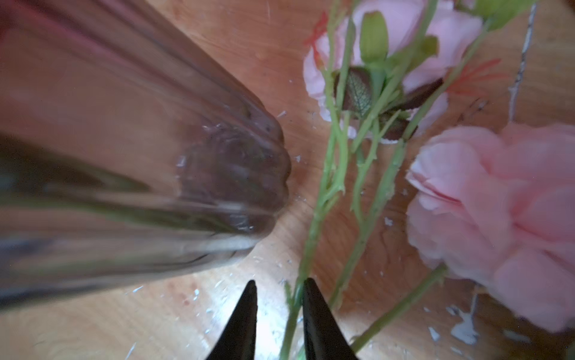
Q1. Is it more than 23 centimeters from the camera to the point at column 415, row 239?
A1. Nope

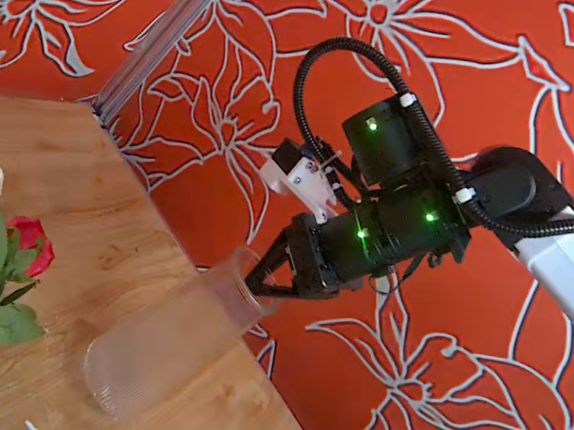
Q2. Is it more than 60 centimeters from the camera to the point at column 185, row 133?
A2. Yep

